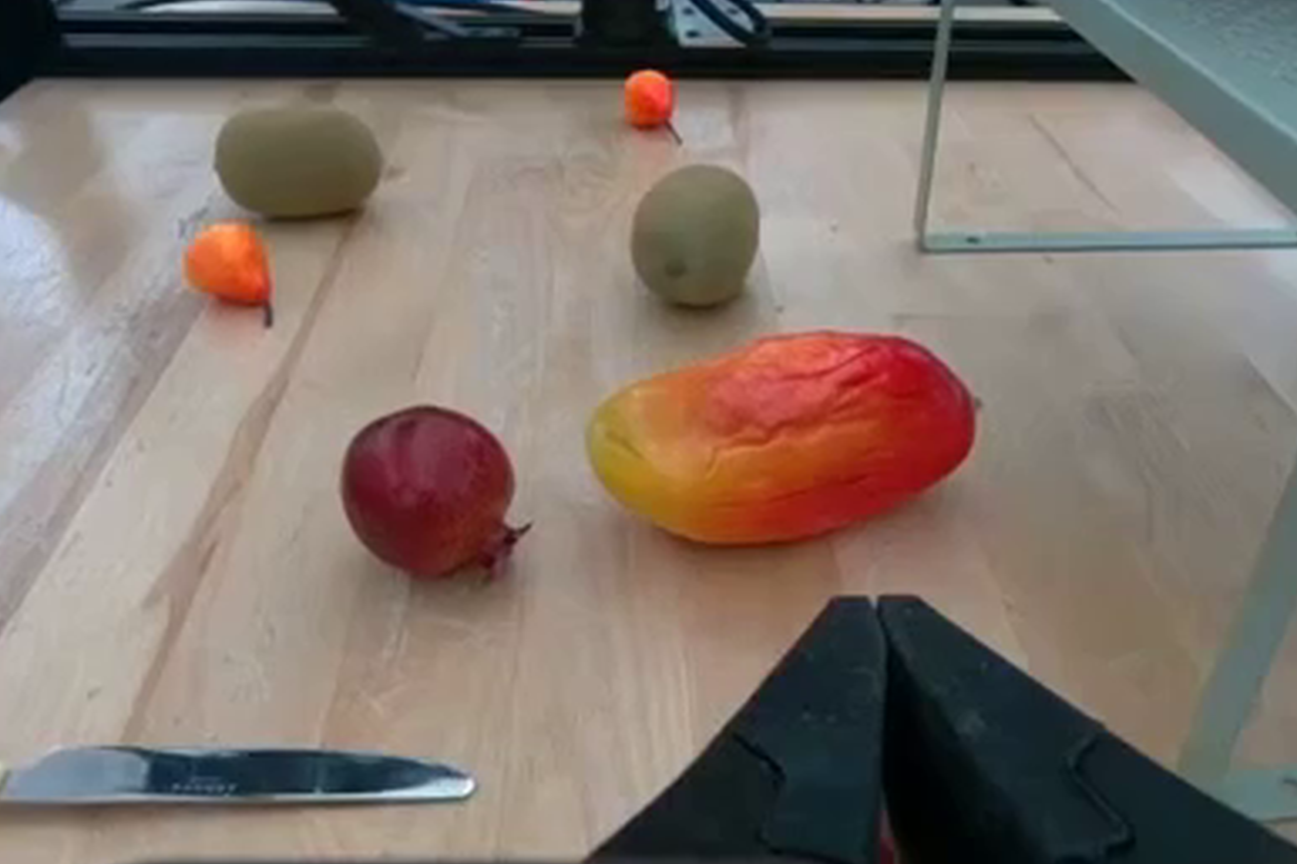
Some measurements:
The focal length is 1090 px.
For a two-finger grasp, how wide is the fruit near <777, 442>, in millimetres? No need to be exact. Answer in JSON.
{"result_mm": 61}
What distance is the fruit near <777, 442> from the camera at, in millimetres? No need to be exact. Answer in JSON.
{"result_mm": 318}
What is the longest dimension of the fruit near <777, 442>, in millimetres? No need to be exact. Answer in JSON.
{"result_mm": 114}
